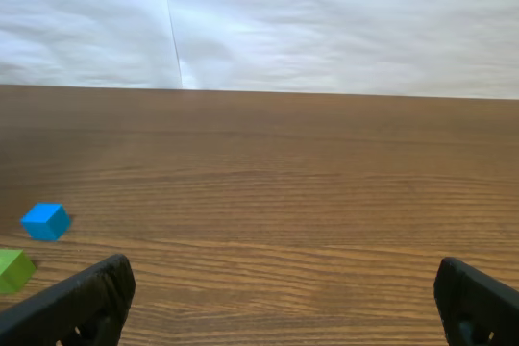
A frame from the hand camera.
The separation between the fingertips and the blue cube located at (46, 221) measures three hundred six millimetres.
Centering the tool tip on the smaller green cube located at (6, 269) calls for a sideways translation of two hundred thirty-one millimetres left.
